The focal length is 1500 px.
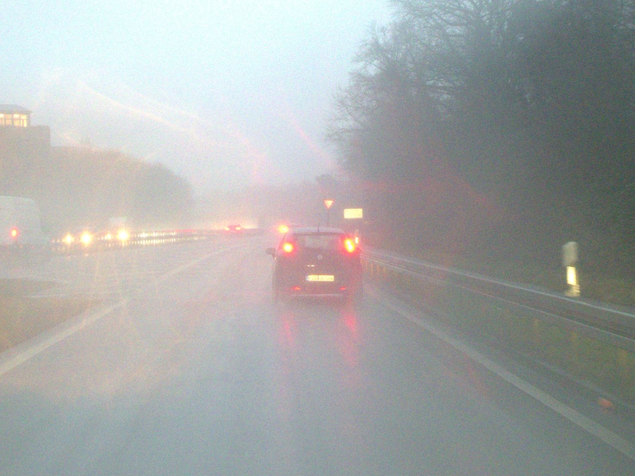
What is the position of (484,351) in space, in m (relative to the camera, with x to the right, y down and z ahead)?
(1.98, 1.34, 17.80)

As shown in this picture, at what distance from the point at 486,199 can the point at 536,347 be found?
9.82 ft

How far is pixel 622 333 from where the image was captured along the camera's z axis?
14.9 metres

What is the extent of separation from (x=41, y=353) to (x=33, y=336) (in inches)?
123

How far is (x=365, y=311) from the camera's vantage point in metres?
27.0

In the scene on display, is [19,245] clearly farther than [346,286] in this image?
Yes

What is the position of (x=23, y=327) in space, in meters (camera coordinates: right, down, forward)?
(-4.20, 1.27, 21.42)

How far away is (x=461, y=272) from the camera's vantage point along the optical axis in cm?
1515

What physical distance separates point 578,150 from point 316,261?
40.2 ft

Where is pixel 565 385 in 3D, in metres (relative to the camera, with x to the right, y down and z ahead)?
(2.49, 1.47, 15.11)

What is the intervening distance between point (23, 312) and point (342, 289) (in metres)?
5.81

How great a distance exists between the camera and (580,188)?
15.1m

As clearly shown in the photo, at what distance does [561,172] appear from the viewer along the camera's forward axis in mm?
15054

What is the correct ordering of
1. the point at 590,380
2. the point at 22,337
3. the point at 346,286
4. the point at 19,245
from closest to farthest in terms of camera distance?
the point at 590,380 < the point at 22,337 < the point at 346,286 < the point at 19,245

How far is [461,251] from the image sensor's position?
15.2m

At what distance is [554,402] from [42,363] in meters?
5.99

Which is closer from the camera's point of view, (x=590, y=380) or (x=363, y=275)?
(x=590, y=380)

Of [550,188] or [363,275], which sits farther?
[363,275]

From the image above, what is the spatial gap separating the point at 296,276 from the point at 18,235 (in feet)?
107

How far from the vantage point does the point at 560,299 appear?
15022 mm

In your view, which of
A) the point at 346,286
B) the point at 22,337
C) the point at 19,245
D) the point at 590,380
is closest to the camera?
the point at 590,380

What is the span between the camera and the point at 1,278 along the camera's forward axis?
14.5 metres

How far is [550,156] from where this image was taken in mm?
15019
